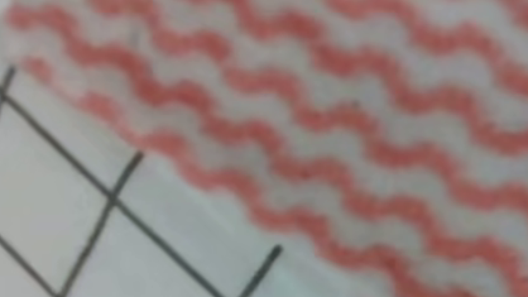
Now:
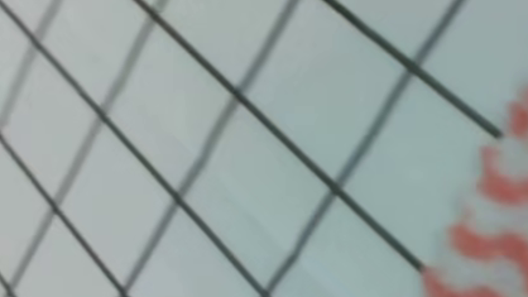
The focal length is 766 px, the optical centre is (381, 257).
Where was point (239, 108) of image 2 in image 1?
out of view
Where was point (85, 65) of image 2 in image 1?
out of view
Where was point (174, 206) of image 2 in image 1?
out of view
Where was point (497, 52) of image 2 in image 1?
out of view
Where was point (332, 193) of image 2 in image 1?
out of view
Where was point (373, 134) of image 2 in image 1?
out of view
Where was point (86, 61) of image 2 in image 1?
out of view
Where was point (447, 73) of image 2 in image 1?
out of view
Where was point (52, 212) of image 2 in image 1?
out of view
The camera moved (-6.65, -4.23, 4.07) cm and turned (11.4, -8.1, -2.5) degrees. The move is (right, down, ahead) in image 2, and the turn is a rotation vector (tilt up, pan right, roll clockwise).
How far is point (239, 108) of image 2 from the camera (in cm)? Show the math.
In image 1: out of view, so can't triangulate
Estimated depth ~ 23.0 cm
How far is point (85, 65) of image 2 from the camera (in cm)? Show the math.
In image 1: out of view, so can't triangulate
Estimated depth ~ 26.2 cm
